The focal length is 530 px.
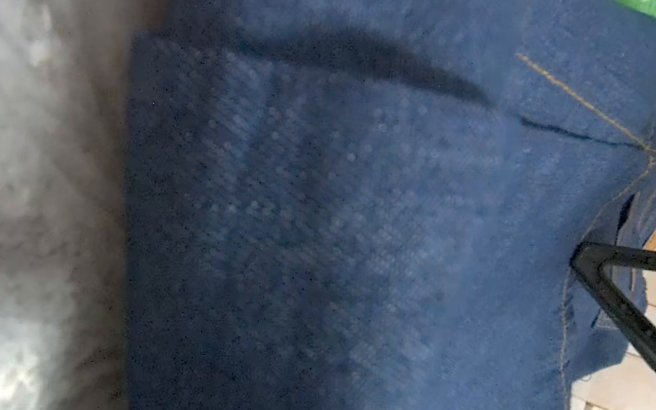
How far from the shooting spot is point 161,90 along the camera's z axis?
6.2cm

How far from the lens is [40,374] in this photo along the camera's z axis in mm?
69

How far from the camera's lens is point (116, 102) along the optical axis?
0.070 meters

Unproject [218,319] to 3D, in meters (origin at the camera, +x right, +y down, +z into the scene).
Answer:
(-0.015, 0.014, 0.067)

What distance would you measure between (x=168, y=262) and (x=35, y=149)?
0.021 metres

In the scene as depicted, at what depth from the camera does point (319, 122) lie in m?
0.062

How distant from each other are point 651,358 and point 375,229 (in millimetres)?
280

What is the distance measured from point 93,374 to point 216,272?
1.14 inches

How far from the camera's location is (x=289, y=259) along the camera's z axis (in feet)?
0.215

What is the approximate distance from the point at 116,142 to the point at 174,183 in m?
0.014

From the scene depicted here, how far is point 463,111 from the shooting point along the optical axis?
68 millimetres

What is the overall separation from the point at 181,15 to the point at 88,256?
34mm

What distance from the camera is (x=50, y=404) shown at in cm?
7.1

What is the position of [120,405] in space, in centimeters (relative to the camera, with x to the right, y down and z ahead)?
(-3.4, 3.1, 8.2)

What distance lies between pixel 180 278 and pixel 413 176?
3.2 centimetres

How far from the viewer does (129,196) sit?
69 mm

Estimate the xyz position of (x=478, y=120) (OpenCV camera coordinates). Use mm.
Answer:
(18, -10, 70)

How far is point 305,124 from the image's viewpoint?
6.2cm
